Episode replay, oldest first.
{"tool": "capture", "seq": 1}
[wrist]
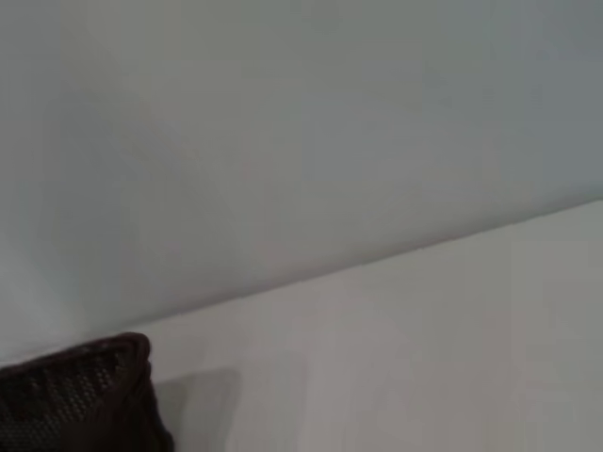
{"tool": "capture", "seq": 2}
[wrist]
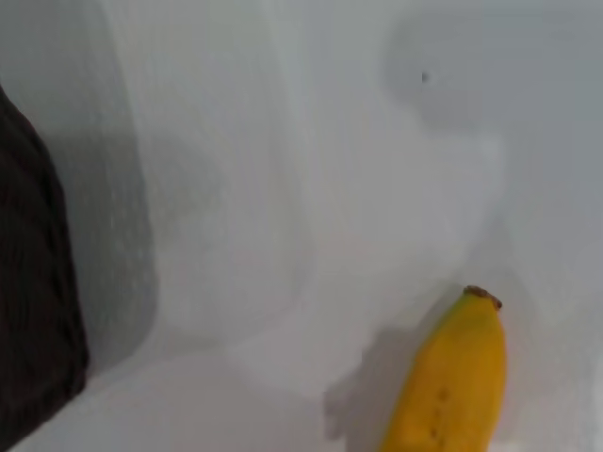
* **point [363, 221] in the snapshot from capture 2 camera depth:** 26.8 centimetres
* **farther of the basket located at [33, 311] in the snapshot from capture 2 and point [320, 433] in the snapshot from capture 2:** point [320, 433] in the snapshot from capture 2
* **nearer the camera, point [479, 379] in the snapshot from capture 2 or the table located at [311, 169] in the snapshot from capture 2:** point [479, 379] in the snapshot from capture 2
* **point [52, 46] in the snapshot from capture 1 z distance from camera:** 50.4 centimetres
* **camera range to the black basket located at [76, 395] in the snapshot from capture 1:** 50.5 centimetres
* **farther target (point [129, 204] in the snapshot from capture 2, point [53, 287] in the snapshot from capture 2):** point [129, 204] in the snapshot from capture 2
